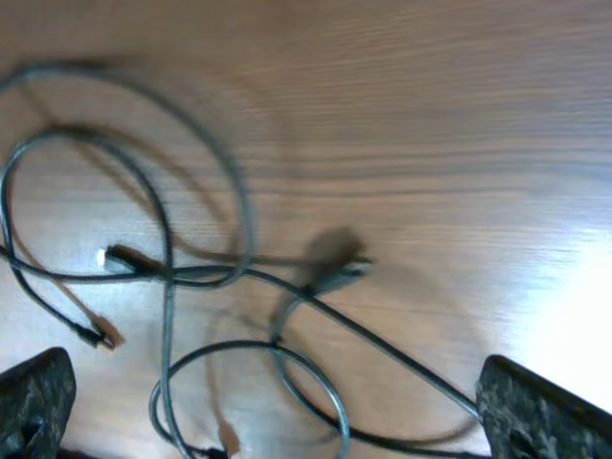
| larger camera distance the surface at x=443, y=241 or the surface at x=148, y=281 | surface at x=148, y=281 |
| the surface at x=92, y=77 distance to camera (millimetres) | 237 |
| the surface at x=502, y=353 distance from lens (millimetres) | 239 |
| depth margin the surface at x=474, y=381 over the surface at x=522, y=256 (millimetres) | 42 |
| measured distance the surface at x=474, y=381 to the surface at x=443, y=241 (millimetres) | 96 |
| dist the surface at x=92, y=77 to the surface at x=502, y=353 (millimetres) | 286 |
